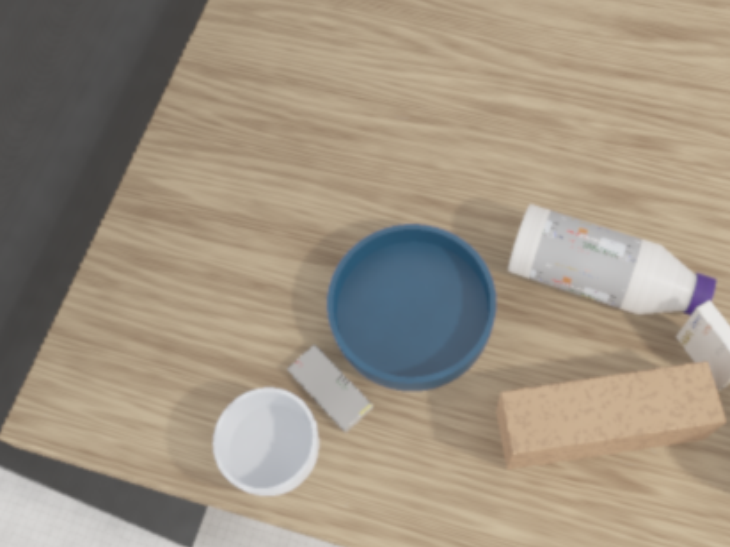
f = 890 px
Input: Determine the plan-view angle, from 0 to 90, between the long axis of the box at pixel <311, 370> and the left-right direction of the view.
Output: 47 deg.
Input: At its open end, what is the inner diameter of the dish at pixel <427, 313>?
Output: 11 cm.
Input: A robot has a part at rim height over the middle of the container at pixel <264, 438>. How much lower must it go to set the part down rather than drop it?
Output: 3 cm.
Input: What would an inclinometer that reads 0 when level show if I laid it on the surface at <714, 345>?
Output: 89 deg.
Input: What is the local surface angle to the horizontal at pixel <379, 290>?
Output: 0 deg.
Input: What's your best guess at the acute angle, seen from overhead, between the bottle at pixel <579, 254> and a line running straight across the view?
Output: 22 deg.
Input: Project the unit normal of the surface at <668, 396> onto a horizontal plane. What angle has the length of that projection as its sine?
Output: 0 deg.
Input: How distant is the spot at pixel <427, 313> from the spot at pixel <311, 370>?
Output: 9 cm.
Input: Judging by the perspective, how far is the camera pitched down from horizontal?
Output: 67 deg.
